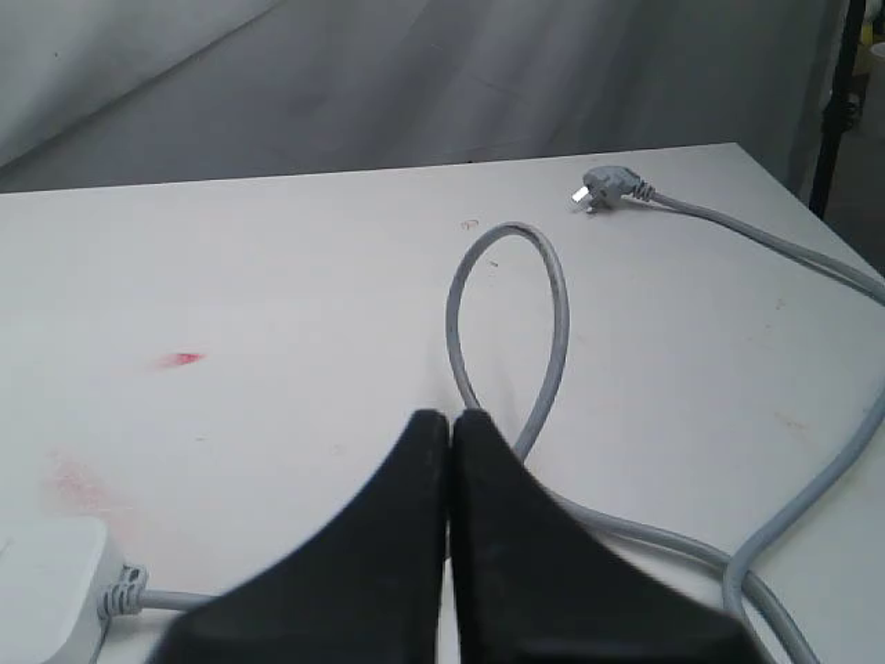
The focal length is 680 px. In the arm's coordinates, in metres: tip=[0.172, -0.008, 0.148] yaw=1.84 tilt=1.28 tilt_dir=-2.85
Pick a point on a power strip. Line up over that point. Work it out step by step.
Power strip: pixel (49, 588)
Spot straight below the gripper: below the picture
Gap right in the picture ≈ -0.162 m
Gap up in the picture ≈ 0.072 m
Picture right, in the arm's axes = (cos(yaw), sin(yaw)) = (cos(1.84), sin(1.84)) = (-0.266, 0.964)
Picture up, in the arm's axes = (-sin(yaw), cos(yaw)) = (-0.964, -0.266)
Move = gap right × picture right + gap up × picture up = -0.162 × (-0.266, 0.964) + 0.072 × (-0.964, -0.266) = (-0.026, -0.175) m
New position = tip + move = (0.172, -0.008) + (-0.026, -0.175) = (0.146, -0.183) m
Distance to move = √((-0.026)² + (-0.175)²) = 0.177 m
Already lined up (within 0.02 m)? 0.177 ≥ 0.02, so no
